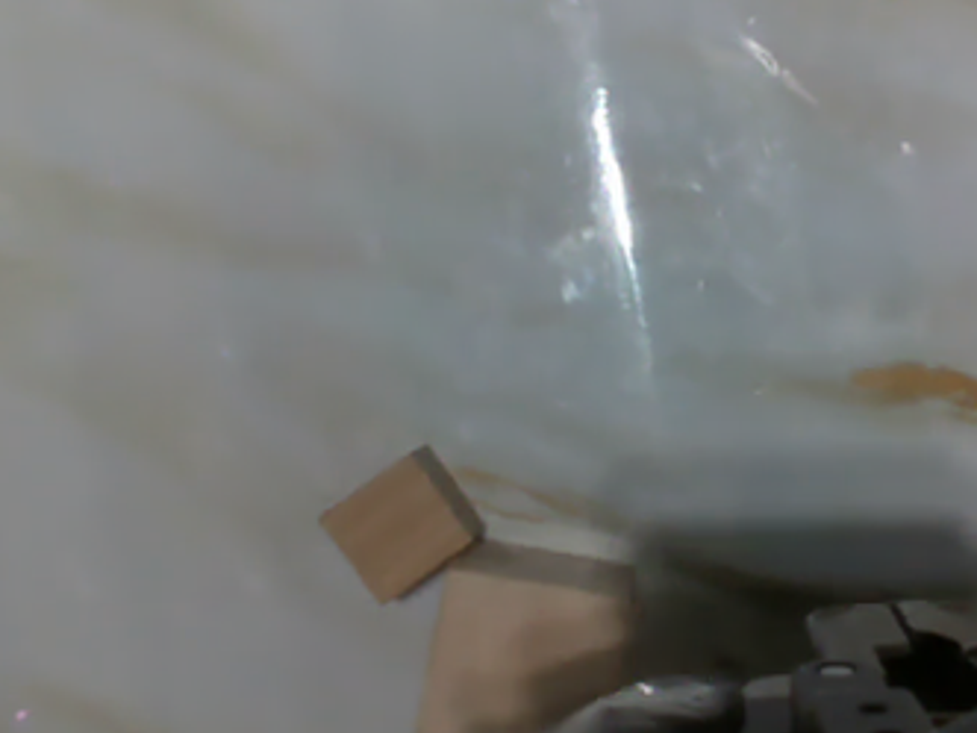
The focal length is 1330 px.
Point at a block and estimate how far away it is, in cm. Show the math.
Position in the image: (404, 525)
Endpoints: (373, 482), (436, 570)
Span in pixels = sqrt((436 - 373)^2 + (570 - 482)^2) = 108 px
True span ≈ 2.9 cm
Distance from the camera = focal length * true span / span in pixels = 1330 * 2.9 / 108 = 35.7 cm
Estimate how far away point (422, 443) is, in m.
0.38
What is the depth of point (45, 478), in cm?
38.0
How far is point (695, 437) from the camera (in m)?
0.38
